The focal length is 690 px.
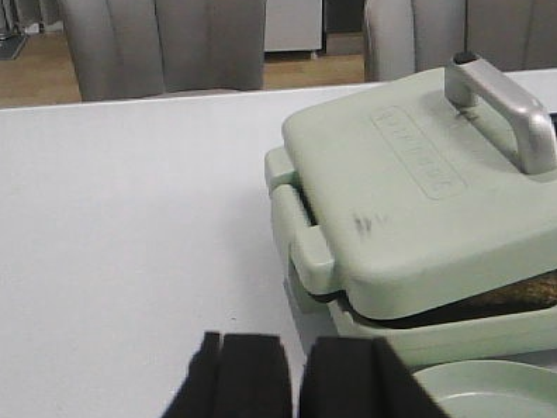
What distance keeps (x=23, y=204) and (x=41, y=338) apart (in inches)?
8.29

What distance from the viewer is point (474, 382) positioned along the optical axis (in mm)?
427

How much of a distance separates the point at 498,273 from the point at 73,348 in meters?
0.295

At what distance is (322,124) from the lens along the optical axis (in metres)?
0.558

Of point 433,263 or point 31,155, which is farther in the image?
point 31,155

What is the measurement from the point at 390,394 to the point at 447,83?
466 millimetres

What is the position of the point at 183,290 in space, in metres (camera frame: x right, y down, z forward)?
(-0.075, 0.065, 0.549)

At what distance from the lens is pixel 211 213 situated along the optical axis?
65.3cm

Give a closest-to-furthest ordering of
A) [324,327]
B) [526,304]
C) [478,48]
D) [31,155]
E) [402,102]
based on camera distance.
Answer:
[526,304] → [324,327] → [402,102] → [31,155] → [478,48]

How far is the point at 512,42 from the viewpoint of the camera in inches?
55.00

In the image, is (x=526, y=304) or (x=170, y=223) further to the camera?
(x=170, y=223)

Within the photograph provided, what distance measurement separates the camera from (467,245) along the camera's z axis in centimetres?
39.5

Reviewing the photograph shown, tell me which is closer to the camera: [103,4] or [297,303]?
[297,303]

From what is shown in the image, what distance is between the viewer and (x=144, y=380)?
1.519 ft

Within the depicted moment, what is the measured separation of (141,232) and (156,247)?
0.030 meters

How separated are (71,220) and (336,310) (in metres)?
0.318

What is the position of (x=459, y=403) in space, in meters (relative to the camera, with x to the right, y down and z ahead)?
(0.112, 0.120, 0.422)

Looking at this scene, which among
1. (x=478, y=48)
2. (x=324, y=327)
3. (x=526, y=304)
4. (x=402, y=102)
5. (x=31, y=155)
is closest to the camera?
(x=526, y=304)

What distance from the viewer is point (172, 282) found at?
1.834 feet

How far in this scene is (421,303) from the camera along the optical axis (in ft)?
1.303

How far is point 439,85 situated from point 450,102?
36 millimetres

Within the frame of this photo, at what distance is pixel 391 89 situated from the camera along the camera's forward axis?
1.903ft

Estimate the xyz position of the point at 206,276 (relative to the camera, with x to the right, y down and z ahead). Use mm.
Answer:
(-59, 55, 563)
